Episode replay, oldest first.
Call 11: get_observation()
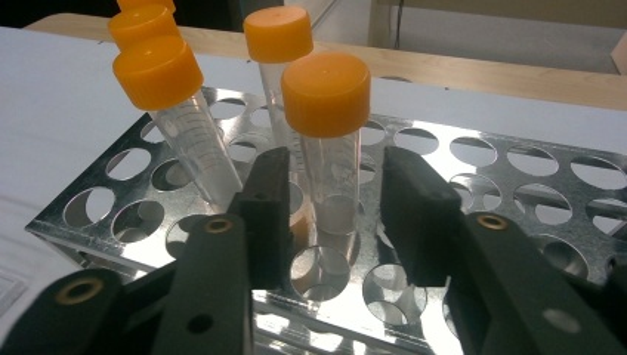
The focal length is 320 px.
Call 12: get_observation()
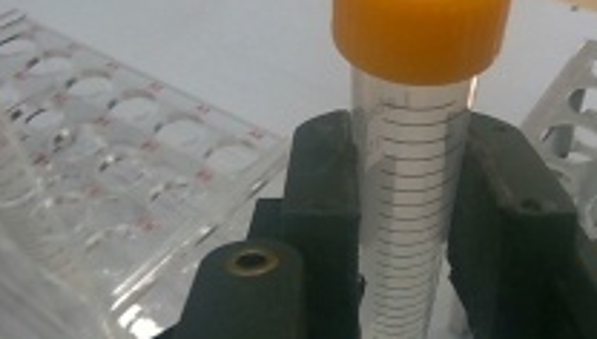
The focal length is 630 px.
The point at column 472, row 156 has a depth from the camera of 9 centimetres.
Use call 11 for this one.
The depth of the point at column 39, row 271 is 19 centimetres.
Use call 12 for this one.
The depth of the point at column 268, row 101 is 34 centimetres.
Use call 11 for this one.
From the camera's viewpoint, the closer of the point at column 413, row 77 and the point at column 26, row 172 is the point at column 26, row 172.
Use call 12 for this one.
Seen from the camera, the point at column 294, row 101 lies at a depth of 34 centimetres.
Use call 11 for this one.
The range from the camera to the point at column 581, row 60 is 165 centimetres.
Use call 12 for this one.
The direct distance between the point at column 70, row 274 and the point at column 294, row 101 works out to 19 centimetres.
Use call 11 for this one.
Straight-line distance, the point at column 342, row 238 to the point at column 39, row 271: 19 centimetres.
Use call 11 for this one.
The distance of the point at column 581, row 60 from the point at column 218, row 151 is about 218 centimetres.
